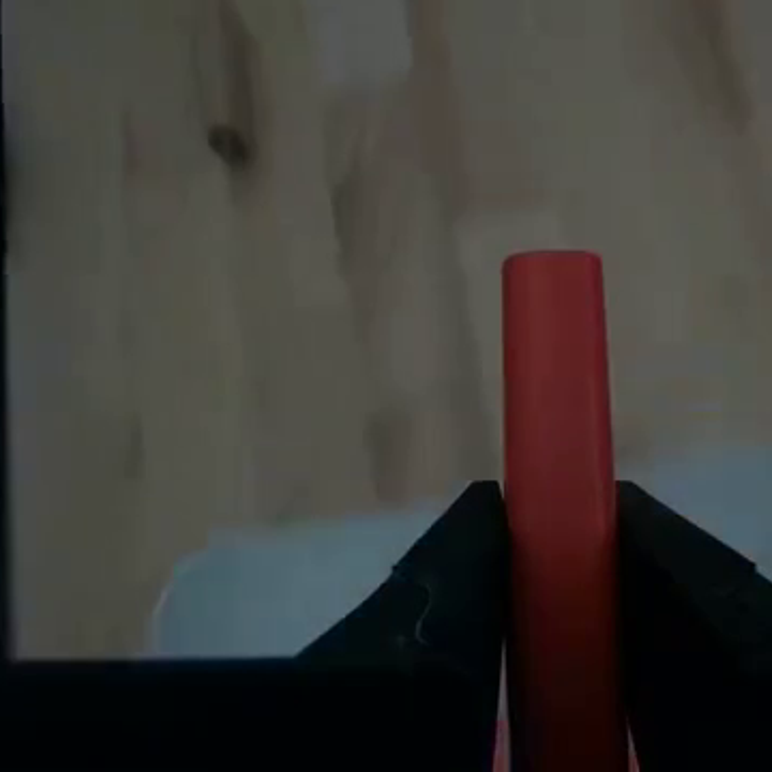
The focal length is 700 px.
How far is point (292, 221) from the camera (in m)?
0.307
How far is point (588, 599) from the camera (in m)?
0.082
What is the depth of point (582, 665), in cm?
8.1
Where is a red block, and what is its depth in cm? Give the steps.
Position in the image: (552, 429)
Endpoints: (509, 515), (616, 509)
Apparent size = sqrt((616 - 509)^2 + (515 - 509)^2) = 107 px
True size: about 1.3 cm
Depth = focal length * true size / apparent size = 700 * 1.3 / 107 = 8.5 cm
